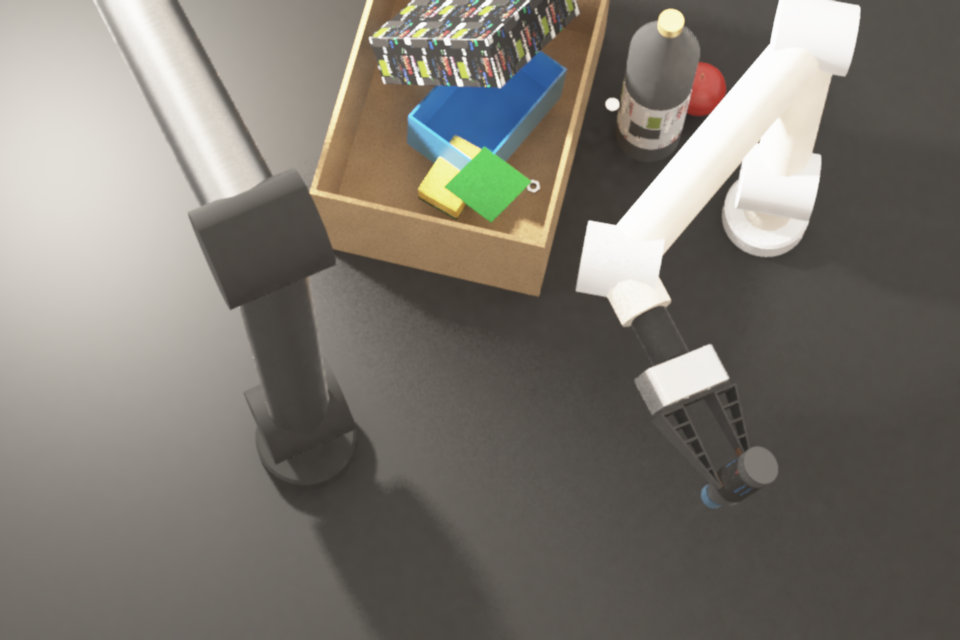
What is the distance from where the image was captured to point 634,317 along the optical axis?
2323 millimetres

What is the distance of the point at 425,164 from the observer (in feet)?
8.596

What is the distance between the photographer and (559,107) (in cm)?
265.2

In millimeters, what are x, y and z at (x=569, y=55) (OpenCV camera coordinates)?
(123, -364, 2680)

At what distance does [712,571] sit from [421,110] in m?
0.703

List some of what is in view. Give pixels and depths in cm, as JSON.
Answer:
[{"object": "bottle", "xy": [657, 88], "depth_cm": 242.7}]

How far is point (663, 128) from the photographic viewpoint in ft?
8.313

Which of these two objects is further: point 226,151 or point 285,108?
point 285,108

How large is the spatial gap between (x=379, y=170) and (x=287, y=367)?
61.8 centimetres

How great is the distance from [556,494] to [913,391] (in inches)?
19.07

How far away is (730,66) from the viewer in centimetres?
268.0

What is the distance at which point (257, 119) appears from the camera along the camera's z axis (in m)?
2.644

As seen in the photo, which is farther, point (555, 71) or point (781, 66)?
point (555, 71)

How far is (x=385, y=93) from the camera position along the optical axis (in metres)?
2.656

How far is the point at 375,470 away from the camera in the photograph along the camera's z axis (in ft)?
8.121

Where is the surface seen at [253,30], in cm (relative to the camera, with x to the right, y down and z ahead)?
(-31.3, -40.0, 269.1)

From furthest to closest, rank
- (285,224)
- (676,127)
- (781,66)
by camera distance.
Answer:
(676,127) → (781,66) → (285,224)

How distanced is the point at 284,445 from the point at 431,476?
0.779 ft
